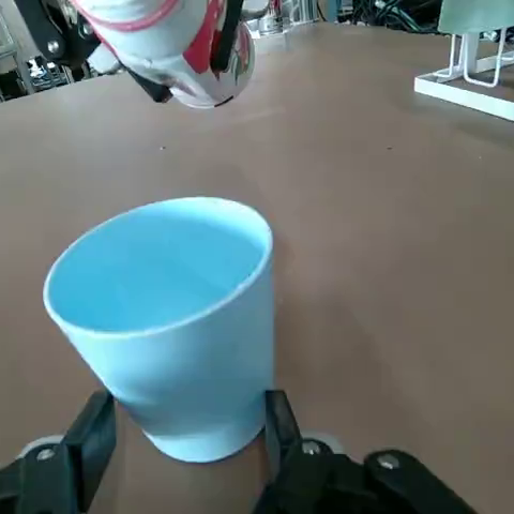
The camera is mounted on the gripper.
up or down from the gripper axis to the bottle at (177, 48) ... up
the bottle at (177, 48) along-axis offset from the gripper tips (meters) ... 0.053
